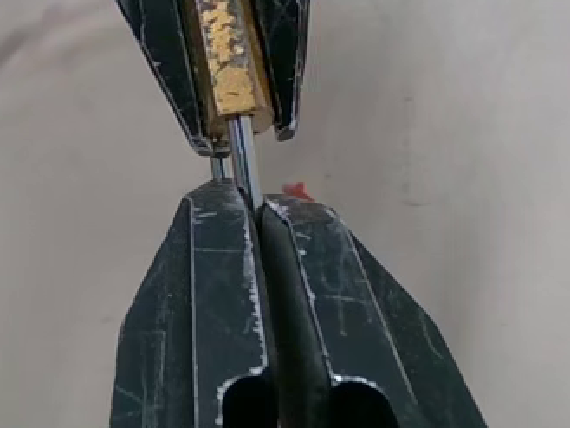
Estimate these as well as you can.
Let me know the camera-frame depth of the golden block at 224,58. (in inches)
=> It's about 4in away.
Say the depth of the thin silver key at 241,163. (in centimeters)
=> 10cm.
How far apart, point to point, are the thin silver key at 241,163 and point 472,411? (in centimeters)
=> Just about 5cm.
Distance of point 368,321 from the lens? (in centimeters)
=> Roughly 7cm from the viewpoint.
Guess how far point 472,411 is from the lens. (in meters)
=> It's roughly 0.07m from the lens.
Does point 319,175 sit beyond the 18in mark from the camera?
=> no
